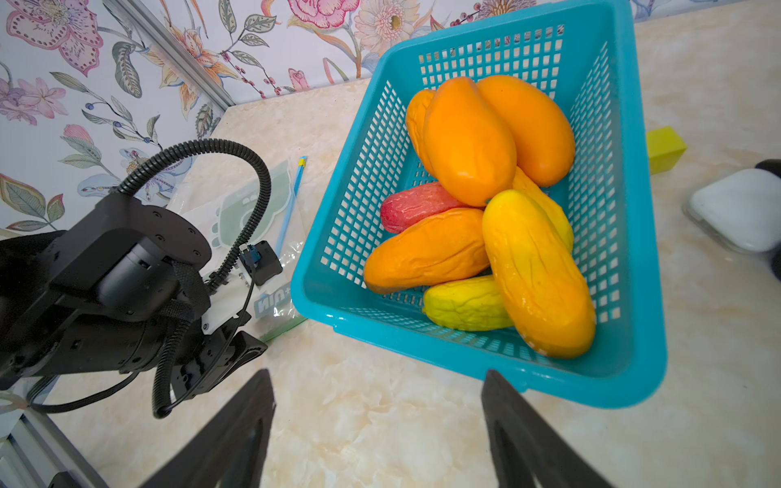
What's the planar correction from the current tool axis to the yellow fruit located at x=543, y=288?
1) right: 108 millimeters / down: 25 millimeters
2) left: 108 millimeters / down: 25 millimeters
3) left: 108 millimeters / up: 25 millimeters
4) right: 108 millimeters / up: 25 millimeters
1)
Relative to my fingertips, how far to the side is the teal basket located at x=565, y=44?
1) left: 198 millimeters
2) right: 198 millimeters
2)
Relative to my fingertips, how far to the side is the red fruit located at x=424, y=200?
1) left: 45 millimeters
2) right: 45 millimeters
2)
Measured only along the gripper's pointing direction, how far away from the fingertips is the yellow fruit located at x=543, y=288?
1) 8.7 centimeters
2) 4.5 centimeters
1)
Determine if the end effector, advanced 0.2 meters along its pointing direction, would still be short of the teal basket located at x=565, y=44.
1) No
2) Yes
2)
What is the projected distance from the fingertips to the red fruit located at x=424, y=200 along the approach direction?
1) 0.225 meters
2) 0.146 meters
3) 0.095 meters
1)
